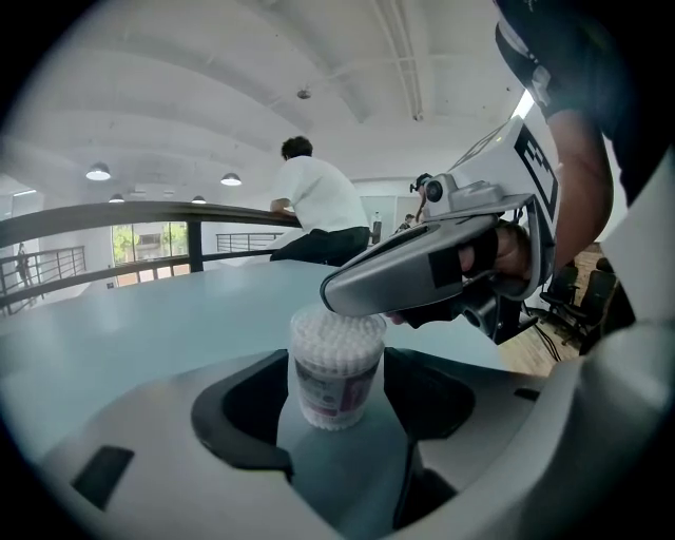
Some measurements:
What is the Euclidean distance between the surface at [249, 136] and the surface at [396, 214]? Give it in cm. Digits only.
441

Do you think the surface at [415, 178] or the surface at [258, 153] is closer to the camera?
surface at [415, 178]

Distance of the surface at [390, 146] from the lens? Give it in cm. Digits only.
258

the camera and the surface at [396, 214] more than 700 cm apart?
No.

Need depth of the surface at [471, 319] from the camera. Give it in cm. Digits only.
10

